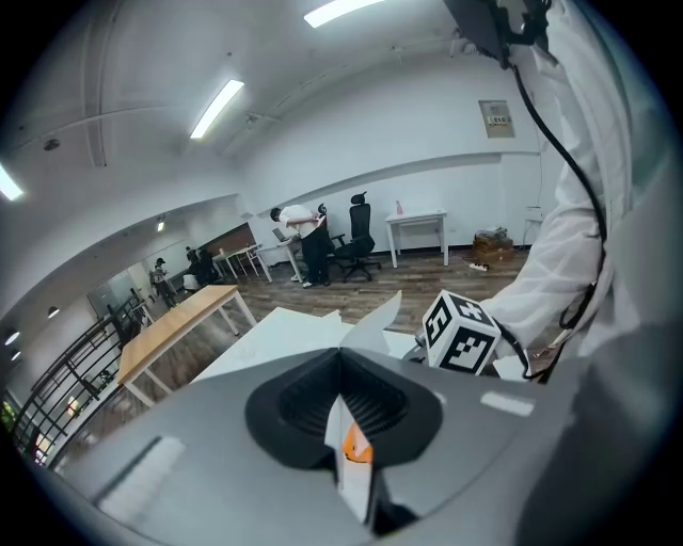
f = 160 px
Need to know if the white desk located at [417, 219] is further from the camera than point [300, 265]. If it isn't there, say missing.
no
